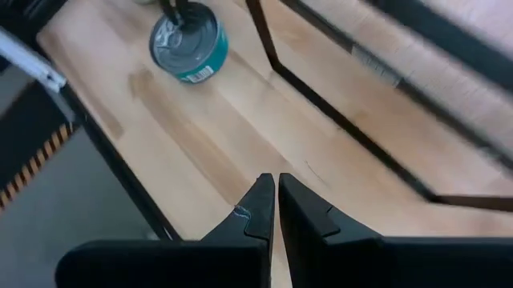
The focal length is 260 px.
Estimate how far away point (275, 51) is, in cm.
29.0
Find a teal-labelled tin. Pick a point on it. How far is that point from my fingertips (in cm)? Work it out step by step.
Where the fingertips would meet: pixel (280, 187), depth ≈ 10.9 cm
Teal-labelled tin: pixel (190, 43), depth ≈ 28.1 cm
Forward = object depth − fingertip depth = 28.1 − 10.9 = 17.2 cm
Right of the fingertips ≈ -8.0 cm
Down from the fingertips ≈ -12.6 cm
Total distance = √(forward² + right² + down²) = √(17.2² + (-8.0)² + (-12.6)²) = 22.8 cm
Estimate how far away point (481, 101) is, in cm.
23.1
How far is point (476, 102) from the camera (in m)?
0.23
